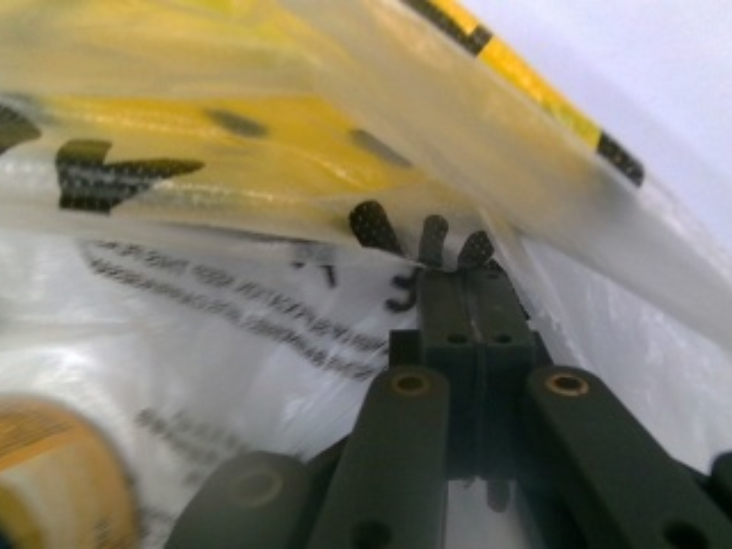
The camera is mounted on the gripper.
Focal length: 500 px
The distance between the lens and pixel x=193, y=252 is 0.097m.
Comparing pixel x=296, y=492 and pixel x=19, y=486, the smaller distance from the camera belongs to pixel x=296, y=492.
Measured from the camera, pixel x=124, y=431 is 0.102m away.
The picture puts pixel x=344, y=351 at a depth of 0.096m.
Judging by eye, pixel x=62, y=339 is 0.101m from the camera.
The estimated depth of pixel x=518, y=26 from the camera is 0.115m.
